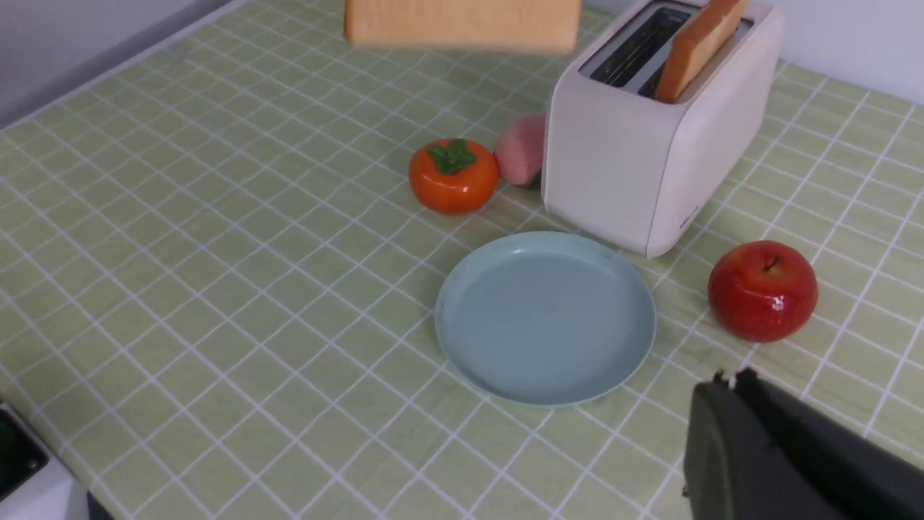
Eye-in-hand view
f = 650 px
Query: Edge to edge, how wide is the plate?
Result: 18.8 centimetres.
